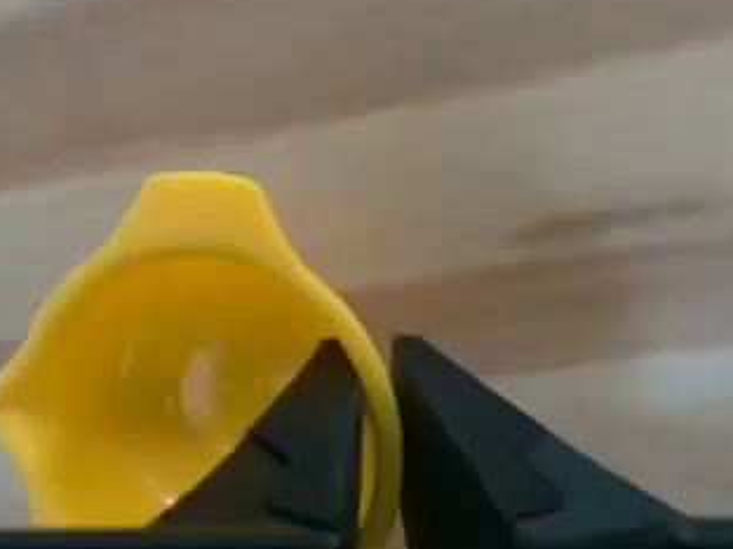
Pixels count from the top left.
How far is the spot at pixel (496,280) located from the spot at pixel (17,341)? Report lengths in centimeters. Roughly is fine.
8 cm
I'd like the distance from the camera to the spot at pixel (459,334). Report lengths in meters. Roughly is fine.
0.12 m
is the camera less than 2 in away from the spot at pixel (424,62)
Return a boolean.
false
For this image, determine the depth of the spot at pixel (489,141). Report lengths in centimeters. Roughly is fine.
12 cm
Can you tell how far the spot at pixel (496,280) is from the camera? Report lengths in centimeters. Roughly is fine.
12 cm
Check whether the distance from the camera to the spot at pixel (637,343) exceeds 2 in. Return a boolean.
true
